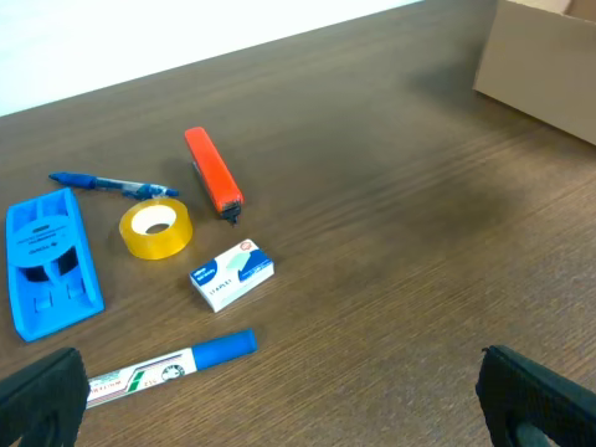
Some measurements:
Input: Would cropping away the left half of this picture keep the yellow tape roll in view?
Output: No
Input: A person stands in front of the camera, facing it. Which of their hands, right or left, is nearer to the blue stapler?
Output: Right
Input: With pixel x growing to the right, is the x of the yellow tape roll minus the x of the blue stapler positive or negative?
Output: Positive
